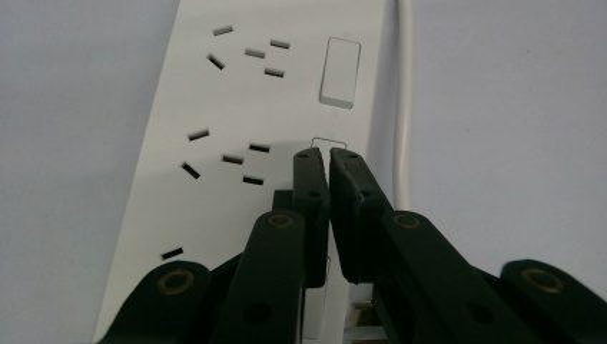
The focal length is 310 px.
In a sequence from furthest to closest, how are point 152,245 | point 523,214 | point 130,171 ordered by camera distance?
point 523,214 > point 130,171 > point 152,245

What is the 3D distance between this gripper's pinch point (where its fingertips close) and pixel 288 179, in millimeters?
17

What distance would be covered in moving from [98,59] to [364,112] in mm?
122

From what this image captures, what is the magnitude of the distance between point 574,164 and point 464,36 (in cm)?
9.0

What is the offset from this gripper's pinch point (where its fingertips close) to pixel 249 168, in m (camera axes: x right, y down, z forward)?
(-0.030, -0.008, 0.005)

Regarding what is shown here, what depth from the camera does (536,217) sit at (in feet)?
0.51

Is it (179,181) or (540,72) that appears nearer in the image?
(179,181)

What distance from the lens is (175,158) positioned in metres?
0.11

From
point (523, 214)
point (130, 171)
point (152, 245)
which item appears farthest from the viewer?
point (523, 214)

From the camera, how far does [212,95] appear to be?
12.0cm

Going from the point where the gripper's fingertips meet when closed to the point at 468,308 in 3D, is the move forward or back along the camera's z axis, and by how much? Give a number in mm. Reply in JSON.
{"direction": "back", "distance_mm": 66}

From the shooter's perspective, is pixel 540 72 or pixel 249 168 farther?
pixel 540 72

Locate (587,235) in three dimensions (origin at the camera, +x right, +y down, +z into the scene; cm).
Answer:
(14.7, 3.3, 15.8)

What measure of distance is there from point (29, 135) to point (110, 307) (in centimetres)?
8.7

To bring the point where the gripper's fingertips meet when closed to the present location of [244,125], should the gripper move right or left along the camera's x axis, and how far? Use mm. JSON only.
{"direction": "left", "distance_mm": 33}

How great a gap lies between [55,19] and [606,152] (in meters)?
0.28

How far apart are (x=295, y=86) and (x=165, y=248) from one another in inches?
3.07

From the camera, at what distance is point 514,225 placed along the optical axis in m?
0.15

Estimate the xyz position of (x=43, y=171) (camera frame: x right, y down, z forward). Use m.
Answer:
(-0.109, 0.000, 0.130)

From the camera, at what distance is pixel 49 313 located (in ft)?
0.40

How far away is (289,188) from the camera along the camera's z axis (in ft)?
0.39

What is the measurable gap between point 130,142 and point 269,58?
0.07 meters

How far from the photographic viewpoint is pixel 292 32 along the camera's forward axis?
0.13 meters

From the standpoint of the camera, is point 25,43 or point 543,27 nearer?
point 25,43

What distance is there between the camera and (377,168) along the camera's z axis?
0.486 feet

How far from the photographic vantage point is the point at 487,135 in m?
0.16

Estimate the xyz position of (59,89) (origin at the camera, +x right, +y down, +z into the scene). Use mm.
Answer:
(-107, -36, 136)
